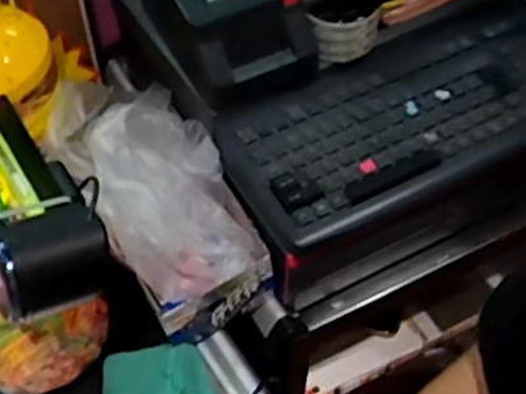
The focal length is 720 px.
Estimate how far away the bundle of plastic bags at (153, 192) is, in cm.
72.7
